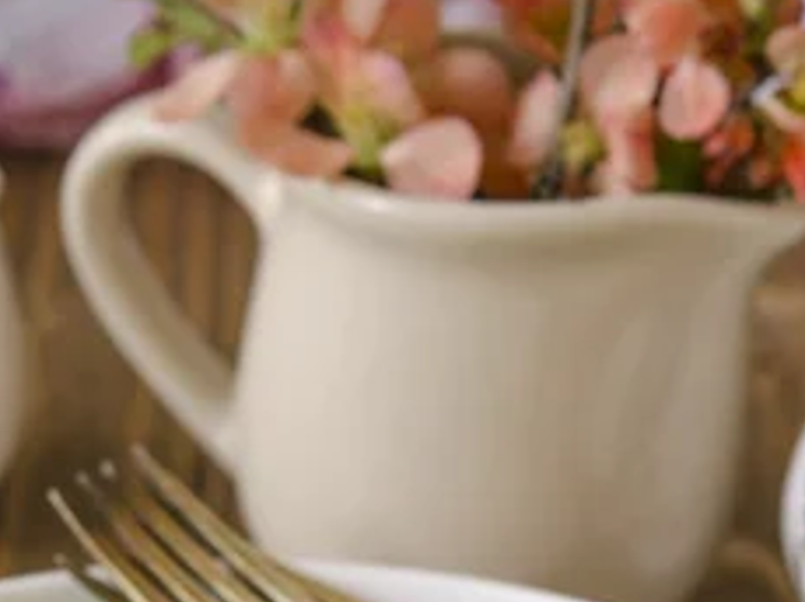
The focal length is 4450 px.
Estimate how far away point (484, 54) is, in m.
0.82
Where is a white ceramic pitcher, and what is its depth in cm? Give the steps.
Pixel: (456, 369)
Edges: (78, 271), (736, 439)
Size in the image = √((736 − 78)² + (439 − 271)²) = 679 px
Real size ≈ 12.4 cm
Depth = focal length × real size / size in the image = 4450 × 12.4 / 679 = 81.3 cm
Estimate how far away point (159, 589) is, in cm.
78.1
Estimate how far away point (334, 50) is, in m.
0.78
